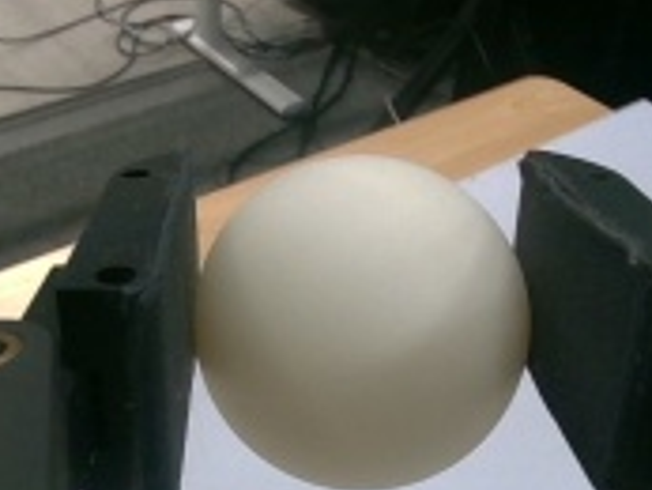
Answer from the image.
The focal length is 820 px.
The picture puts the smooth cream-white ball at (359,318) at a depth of 0.1 m.
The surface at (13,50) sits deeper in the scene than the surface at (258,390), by 2.0 m.
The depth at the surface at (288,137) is 1.9 m.
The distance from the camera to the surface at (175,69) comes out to 2.1 m.
